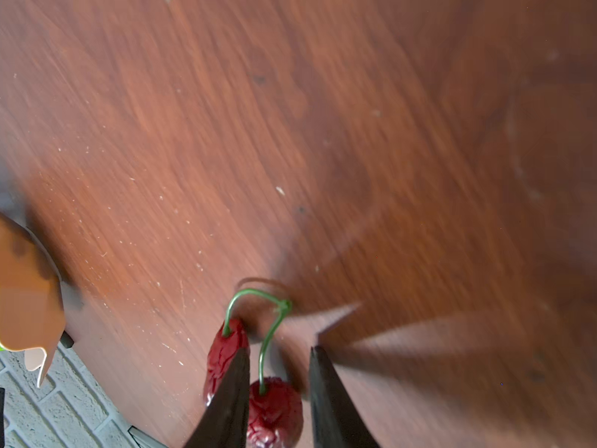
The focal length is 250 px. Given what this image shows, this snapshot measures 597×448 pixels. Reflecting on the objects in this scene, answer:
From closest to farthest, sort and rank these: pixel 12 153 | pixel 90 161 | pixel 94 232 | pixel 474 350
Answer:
pixel 474 350 → pixel 90 161 → pixel 94 232 → pixel 12 153

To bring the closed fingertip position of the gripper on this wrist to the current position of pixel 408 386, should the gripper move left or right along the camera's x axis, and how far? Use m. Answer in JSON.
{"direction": "right", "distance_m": 0.043}

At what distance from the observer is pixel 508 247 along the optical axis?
55 mm

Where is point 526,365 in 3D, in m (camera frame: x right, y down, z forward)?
(0.053, 0.031, 0.063)

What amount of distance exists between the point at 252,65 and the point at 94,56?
77 mm

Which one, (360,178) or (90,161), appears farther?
(90,161)

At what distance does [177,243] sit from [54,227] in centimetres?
19.8

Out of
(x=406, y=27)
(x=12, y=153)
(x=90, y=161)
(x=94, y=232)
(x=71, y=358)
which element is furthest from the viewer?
(x=71, y=358)

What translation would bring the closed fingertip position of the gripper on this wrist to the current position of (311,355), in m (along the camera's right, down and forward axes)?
(0.013, -0.003, 0.000)

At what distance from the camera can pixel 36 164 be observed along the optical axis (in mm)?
176

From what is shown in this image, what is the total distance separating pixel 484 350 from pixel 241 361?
6.9 cm

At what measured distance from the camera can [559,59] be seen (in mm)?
41

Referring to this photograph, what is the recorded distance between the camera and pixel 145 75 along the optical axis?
0.08m

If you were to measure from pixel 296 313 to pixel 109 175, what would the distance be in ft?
0.39

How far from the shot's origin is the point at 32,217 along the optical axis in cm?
25.1

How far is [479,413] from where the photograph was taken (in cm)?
7.6

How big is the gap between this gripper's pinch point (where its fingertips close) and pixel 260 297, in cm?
2.3

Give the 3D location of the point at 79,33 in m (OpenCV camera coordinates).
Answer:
(-0.086, -0.070, 0.091)

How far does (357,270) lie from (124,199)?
0.413ft

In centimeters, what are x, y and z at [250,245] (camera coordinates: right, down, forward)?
(-1.9, 0.8, 9.4)

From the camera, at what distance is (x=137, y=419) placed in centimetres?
50.4

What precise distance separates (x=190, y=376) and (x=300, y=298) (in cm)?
16.1

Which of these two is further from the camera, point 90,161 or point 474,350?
point 90,161

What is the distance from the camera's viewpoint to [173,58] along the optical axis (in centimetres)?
7.5

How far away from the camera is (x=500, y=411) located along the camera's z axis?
72 mm

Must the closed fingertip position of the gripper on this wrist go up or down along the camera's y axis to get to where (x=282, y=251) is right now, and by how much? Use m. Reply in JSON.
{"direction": "up", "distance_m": 0.040}

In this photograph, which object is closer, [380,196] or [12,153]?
[380,196]
